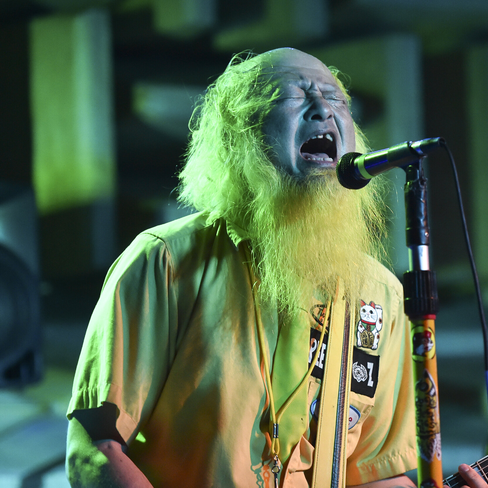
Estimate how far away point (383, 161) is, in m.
3.904
